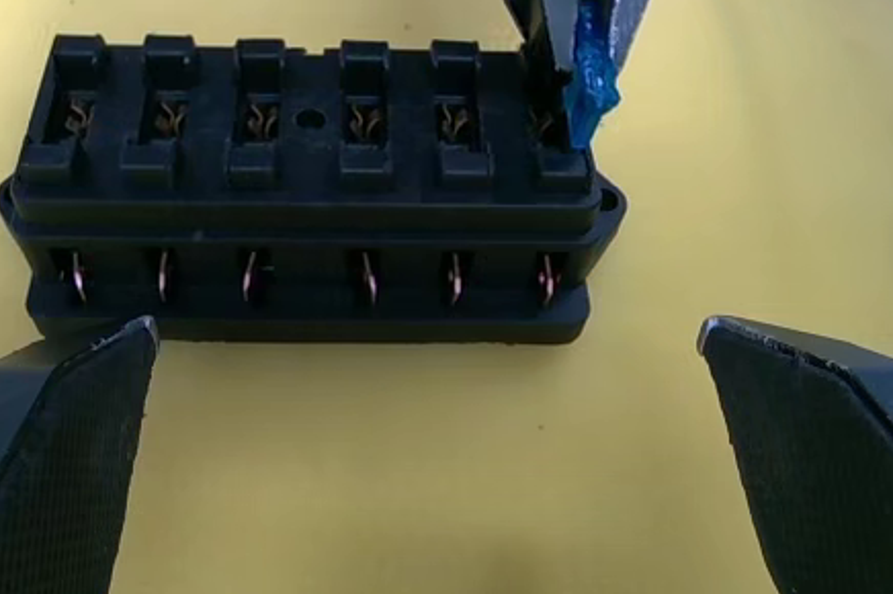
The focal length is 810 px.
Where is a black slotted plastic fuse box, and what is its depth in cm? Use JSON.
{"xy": [254, 191], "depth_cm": 12.5}
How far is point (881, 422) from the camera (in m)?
0.069
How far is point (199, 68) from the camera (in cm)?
13.8
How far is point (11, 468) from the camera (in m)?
0.063
